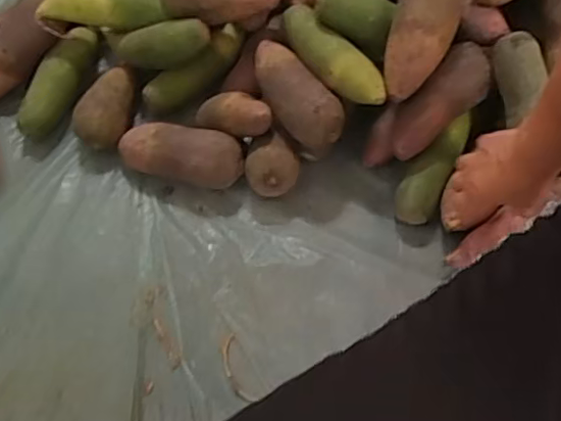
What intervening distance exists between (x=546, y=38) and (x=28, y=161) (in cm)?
66.2

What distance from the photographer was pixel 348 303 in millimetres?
663

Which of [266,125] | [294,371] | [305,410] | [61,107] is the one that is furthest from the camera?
[61,107]

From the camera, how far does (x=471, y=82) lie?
0.666 metres

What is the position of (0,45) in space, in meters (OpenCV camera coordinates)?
(-0.373, -0.220, 0.754)

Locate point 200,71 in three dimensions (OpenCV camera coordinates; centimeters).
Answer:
(-10.8, -18.7, 76.1)

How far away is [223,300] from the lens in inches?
25.96

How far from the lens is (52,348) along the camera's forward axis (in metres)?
0.617

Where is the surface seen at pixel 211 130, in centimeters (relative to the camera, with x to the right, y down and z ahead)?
(-8.6, -10.0, 70.9)

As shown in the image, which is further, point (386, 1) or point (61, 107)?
point (61, 107)

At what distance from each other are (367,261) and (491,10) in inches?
12.95

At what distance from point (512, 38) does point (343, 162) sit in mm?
254

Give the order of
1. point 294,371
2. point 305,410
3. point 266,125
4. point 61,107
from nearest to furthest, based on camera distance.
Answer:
point 305,410 < point 294,371 < point 266,125 < point 61,107

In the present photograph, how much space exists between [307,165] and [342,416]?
51.8 cm

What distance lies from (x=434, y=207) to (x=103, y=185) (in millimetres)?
423

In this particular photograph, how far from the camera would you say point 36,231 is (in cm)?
71.1

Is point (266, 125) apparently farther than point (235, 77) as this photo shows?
No

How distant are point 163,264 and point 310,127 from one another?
0.240 m

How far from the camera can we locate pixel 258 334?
2.106 feet

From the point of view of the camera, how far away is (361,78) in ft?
2.169

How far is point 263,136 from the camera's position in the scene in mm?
711

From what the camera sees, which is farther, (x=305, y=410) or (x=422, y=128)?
(x=422, y=128)

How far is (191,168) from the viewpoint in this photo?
0.698m
